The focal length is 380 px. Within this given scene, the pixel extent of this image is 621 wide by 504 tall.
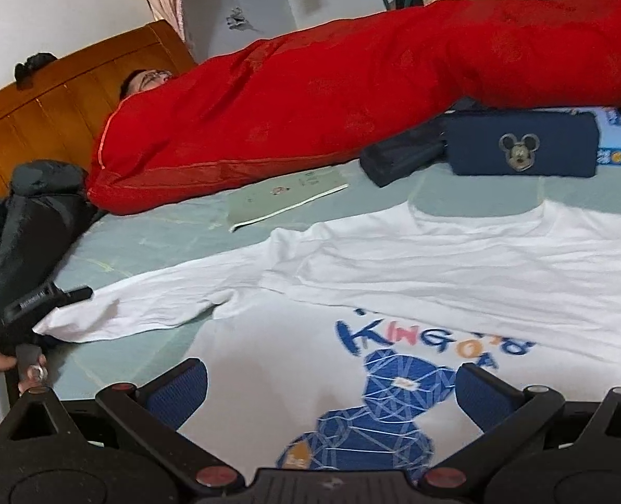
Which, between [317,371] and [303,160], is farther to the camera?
[303,160]

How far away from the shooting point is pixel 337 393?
0.821 feet

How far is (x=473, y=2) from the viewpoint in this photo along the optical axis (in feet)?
2.29

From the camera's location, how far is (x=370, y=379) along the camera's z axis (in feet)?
0.82

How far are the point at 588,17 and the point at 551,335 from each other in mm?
611

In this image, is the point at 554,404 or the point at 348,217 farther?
the point at 348,217

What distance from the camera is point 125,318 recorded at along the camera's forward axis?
442mm

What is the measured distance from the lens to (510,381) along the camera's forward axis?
0.20m

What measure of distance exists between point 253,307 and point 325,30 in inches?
28.74

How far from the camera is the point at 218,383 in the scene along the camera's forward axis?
296 millimetres

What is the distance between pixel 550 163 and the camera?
38.9cm

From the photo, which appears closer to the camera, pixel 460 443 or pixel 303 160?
pixel 460 443

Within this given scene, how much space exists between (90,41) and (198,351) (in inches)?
59.39

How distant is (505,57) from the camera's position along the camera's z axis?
487 mm

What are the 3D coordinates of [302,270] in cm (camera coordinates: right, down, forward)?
(-0.8, 1.8, 38.4)

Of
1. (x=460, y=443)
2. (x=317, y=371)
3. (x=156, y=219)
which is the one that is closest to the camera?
(x=460, y=443)

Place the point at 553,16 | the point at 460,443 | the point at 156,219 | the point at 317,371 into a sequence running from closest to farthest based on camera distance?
the point at 460,443 → the point at 317,371 → the point at 553,16 → the point at 156,219

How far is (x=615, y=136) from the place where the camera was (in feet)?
1.21

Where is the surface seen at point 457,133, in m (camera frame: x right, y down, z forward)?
(0.183, -0.151, 0.449)

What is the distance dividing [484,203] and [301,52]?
551 mm

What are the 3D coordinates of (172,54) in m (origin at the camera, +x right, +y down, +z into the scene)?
(-0.611, -0.869, 1.475)

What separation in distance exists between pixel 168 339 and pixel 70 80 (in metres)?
1.27

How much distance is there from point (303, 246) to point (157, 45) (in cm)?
149.0
